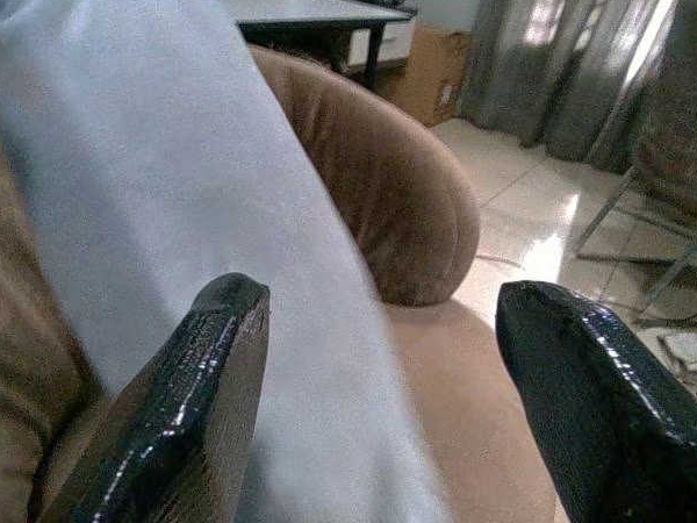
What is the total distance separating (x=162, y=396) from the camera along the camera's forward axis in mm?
63

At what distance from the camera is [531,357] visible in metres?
0.088

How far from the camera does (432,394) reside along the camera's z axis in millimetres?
554

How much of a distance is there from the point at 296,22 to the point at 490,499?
0.805 meters

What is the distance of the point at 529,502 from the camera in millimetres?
487

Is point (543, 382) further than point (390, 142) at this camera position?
No

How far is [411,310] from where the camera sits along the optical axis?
0.704m

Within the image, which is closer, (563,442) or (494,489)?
(563,442)

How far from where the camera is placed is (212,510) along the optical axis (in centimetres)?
6.7

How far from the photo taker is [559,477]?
0.256 feet

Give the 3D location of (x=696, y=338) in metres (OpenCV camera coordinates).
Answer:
(0.874, 0.194, 1.174)

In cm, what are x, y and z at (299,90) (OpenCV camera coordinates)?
(-6.9, -24.0, 65.6)

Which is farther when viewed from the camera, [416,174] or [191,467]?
[416,174]

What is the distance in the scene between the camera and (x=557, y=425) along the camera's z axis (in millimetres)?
78

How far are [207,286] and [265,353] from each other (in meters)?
0.021

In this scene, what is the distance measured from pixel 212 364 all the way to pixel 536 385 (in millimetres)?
57

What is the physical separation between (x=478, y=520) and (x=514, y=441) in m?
0.117
